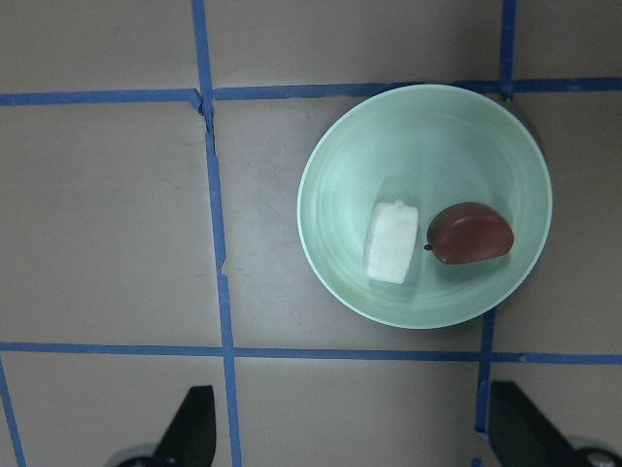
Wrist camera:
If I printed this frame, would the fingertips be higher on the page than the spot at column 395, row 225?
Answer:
No.
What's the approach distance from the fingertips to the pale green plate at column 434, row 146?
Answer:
22.1 cm or so.
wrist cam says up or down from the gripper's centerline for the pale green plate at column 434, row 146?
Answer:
Needs to go up.
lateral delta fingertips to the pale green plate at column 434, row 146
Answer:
8.5 cm to the right, more or less.
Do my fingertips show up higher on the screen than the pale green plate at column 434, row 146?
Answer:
No.
